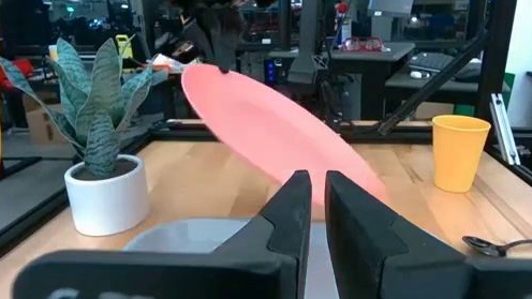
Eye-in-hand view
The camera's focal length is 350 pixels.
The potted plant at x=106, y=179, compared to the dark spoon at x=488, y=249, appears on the left side in the image.
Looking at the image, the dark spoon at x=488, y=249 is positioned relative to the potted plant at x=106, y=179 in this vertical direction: down.
